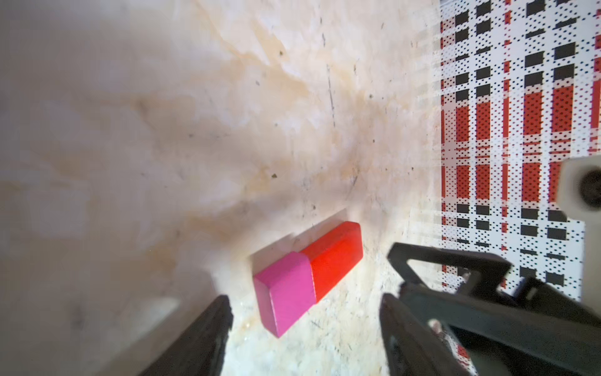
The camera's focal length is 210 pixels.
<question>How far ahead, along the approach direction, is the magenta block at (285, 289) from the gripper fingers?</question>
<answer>0.014 meters.</answer>
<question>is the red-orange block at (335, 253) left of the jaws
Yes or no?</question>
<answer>No.</answer>
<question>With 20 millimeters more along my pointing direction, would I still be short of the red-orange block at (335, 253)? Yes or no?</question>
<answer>Yes.</answer>
